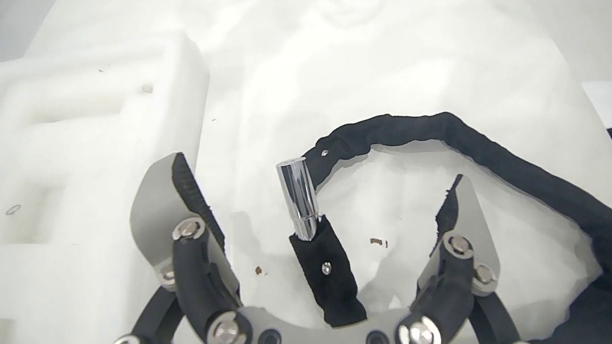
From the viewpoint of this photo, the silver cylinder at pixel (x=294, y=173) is 5.8 inches away.
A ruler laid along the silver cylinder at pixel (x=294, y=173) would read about 1.9 inches.
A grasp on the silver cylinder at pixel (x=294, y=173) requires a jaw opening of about 0.7 inches.
